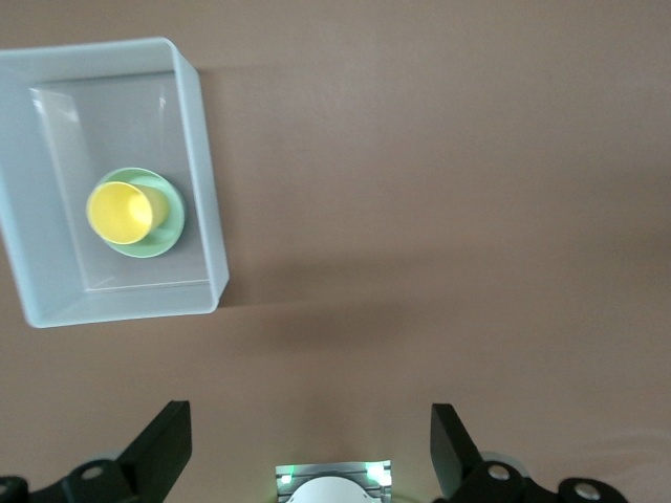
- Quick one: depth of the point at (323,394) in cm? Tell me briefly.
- Looks like 66.2 cm.
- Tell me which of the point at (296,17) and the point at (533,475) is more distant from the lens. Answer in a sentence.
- The point at (533,475) is the farther one.
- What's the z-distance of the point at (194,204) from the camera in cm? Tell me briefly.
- Somewhere near 57.2 cm.
